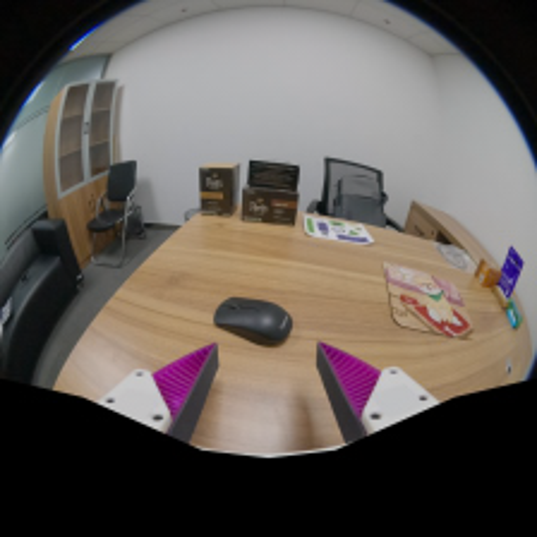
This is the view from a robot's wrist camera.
Query: Is the breadth of the mouse at <257, 322> smaller than 0.1 metres?
(1) No
(2) Yes
Result: (2) Yes
Query: Report the depth value at the mouse at <257, 322>.
(1) 0.09 metres
(2) 0.18 metres
(3) 0.26 metres
(4) 0.13 metres
Result: (3) 0.26 metres
